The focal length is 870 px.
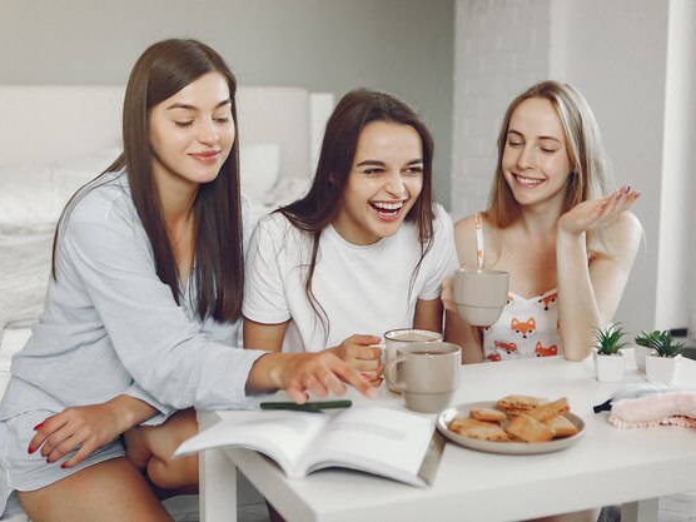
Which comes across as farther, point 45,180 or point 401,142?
point 45,180

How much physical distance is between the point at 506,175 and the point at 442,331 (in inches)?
14.7

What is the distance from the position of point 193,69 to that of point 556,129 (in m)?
0.80

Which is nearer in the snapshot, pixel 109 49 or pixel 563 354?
pixel 563 354

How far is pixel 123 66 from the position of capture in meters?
3.98

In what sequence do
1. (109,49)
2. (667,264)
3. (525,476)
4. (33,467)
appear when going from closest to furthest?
(525,476), (33,467), (667,264), (109,49)

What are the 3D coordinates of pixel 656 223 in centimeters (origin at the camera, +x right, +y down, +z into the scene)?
(114, -14, 319)

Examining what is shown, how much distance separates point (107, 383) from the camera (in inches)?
60.3

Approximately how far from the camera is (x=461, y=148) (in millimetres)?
4490

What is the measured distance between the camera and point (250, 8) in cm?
416

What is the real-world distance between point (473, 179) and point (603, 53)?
107 cm

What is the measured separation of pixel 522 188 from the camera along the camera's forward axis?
1.86 m

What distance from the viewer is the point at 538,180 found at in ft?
6.09

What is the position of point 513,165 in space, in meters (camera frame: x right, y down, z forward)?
(0.36, -0.21, 1.89)

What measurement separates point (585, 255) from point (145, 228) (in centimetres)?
84

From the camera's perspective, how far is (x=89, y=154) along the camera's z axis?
3.73m

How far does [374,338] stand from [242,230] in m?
0.51

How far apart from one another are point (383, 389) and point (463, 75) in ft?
11.0

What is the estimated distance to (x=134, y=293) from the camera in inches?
55.7

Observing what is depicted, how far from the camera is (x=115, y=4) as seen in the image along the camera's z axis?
394 cm

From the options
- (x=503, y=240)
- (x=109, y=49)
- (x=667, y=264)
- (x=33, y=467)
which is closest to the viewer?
(x=33, y=467)

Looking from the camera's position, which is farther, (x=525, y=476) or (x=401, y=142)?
(x=401, y=142)

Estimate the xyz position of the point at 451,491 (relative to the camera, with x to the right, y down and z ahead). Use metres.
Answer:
(0.11, 0.25, 0.94)
